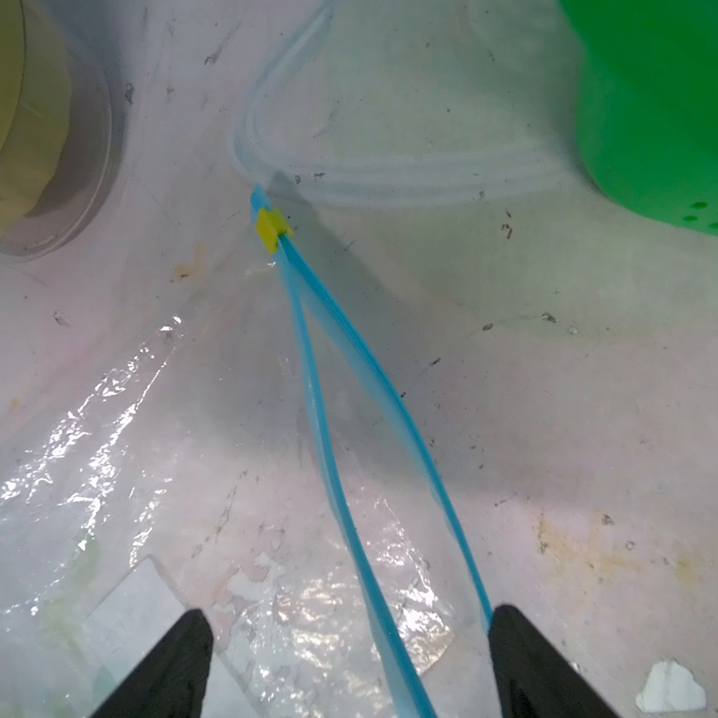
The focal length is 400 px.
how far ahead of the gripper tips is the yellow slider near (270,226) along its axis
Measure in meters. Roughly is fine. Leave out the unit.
0.10
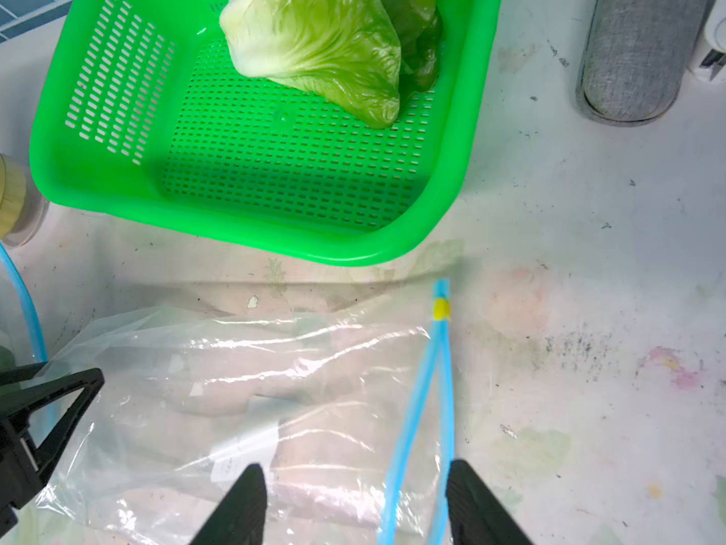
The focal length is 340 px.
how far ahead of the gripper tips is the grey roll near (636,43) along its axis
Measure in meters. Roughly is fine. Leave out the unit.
0.19
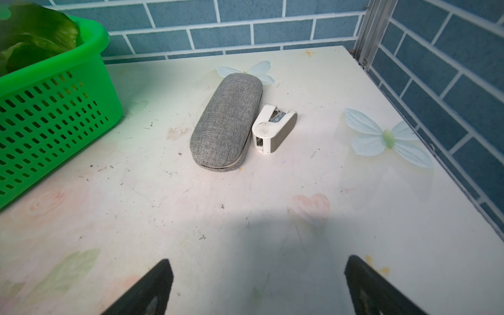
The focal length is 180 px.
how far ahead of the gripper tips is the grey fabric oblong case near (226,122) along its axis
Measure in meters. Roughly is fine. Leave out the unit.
0.13
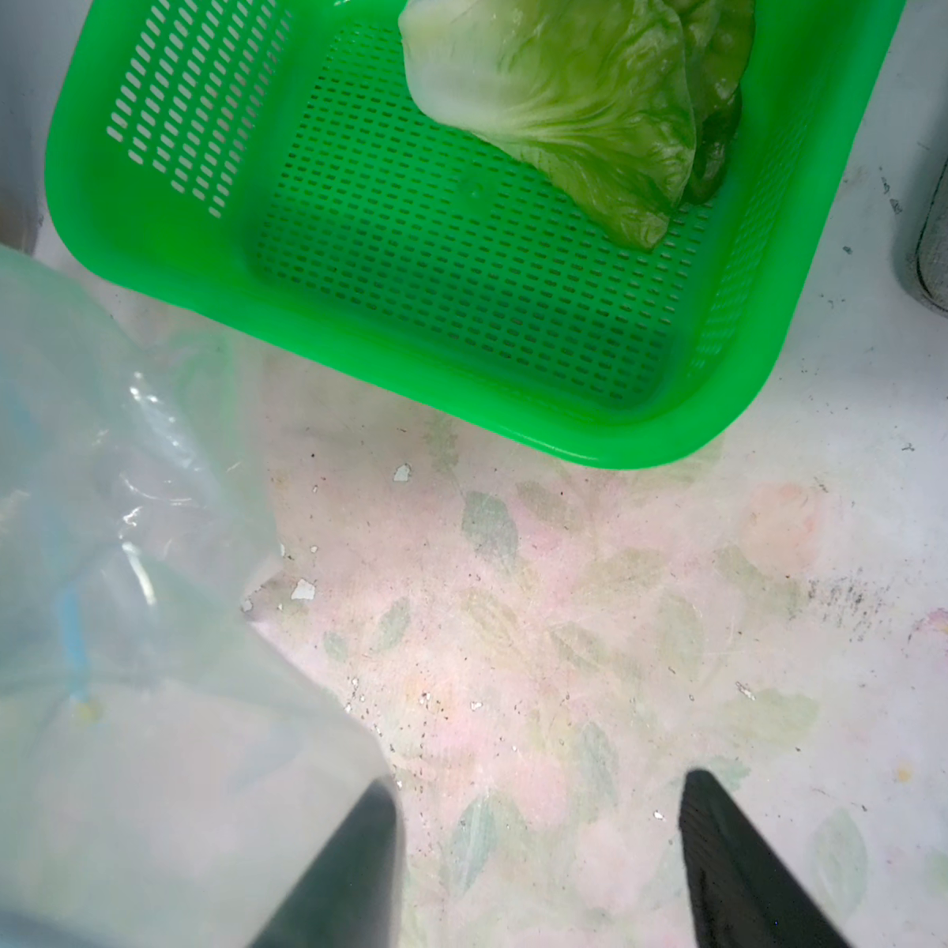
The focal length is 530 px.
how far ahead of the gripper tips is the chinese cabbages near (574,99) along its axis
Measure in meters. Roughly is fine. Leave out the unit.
0.23
